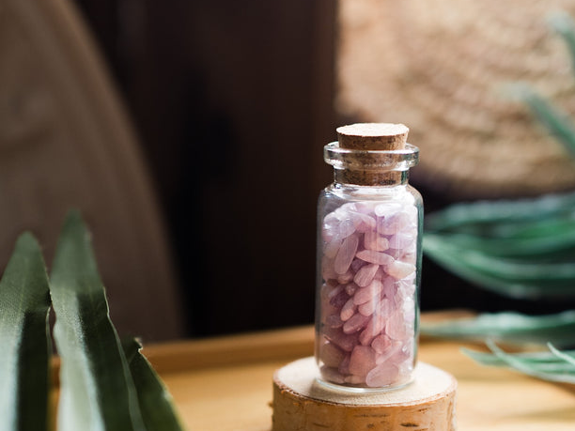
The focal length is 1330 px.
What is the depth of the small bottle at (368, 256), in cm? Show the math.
Endpoints: (373, 122), (368, 391)
Actual span: about 5.6 cm
Span in the image = sqrt((373 - 368)^2 + (391 - 122)^2) = 269 px
Distance from the camera = focal length * actual span / span in the image = 1330 * 5.6 / 269 = 27.7 cm
